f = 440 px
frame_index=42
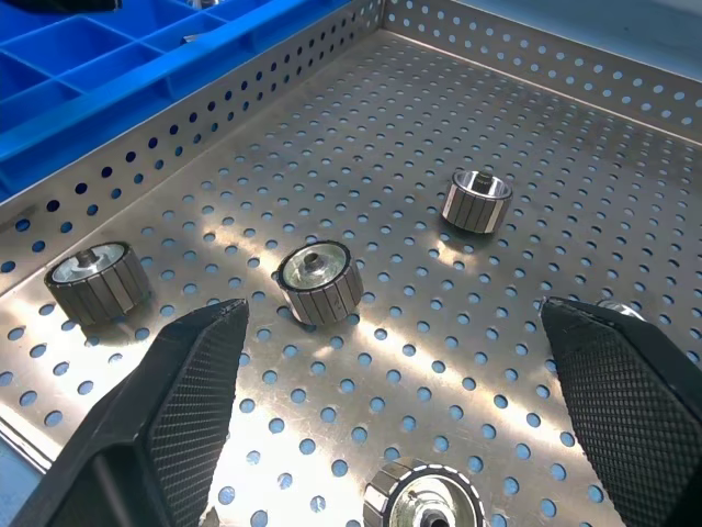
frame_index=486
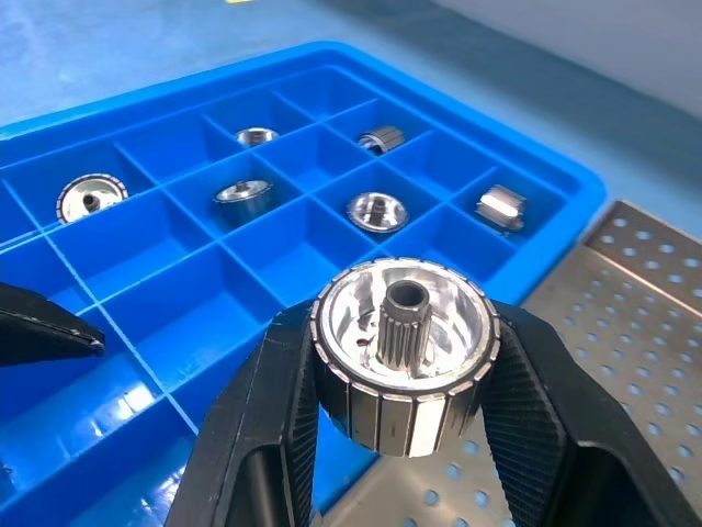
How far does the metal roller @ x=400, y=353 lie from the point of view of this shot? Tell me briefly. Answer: The metal roller @ x=400, y=353 appears at a camera distance of 7.7 centimetres.
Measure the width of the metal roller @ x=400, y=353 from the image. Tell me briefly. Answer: Width-wise, the metal roller @ x=400, y=353 comes in at 3.1 centimetres.
